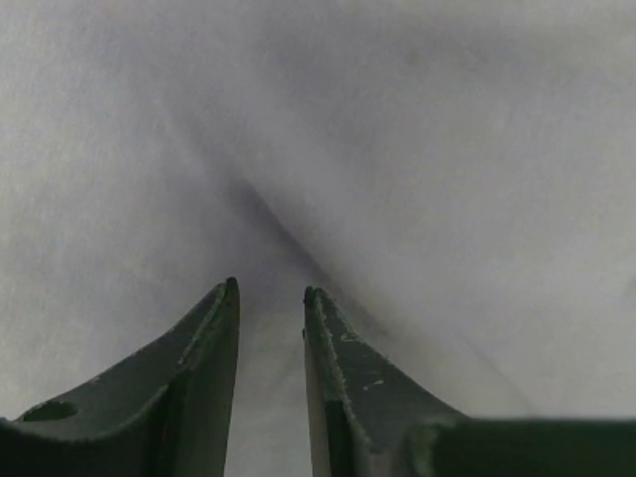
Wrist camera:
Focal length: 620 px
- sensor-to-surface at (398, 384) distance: 9 centimeters
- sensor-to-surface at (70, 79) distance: 13 centimeters
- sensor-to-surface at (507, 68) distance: 16 centimeters
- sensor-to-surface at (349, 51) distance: 15 centimeters
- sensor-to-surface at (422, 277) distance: 17 centimeters
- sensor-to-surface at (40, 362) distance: 15 centimeters
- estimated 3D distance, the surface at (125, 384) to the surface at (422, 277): 10 centimeters
